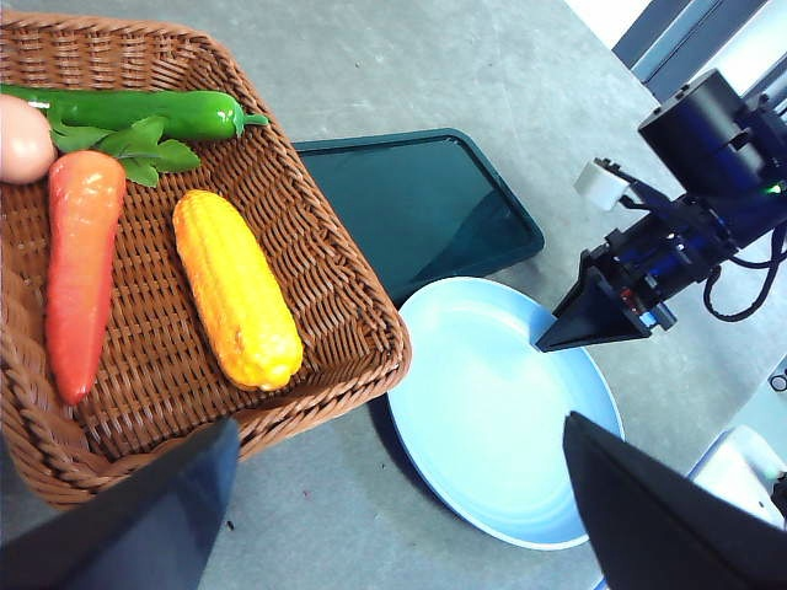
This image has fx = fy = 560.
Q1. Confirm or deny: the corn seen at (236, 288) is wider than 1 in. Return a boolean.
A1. true

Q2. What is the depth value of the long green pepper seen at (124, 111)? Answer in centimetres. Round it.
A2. 34 cm

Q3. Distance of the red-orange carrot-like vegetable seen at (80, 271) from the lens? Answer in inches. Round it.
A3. 11 in

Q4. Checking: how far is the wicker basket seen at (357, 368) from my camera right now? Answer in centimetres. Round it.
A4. 32 cm

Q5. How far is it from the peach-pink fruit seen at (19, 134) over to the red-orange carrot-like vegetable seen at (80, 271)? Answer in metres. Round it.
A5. 0.09 m

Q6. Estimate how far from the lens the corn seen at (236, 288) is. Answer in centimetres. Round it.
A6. 30 cm

